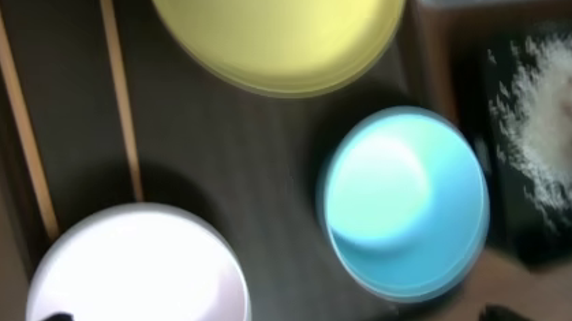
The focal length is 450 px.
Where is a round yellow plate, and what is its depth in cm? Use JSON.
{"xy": [277, 0], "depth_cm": 31.2}
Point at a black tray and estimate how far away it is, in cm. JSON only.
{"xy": [235, 146], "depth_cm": 30.6}
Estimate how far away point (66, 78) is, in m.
0.277
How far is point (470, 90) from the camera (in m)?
0.345
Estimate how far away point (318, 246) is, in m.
0.323
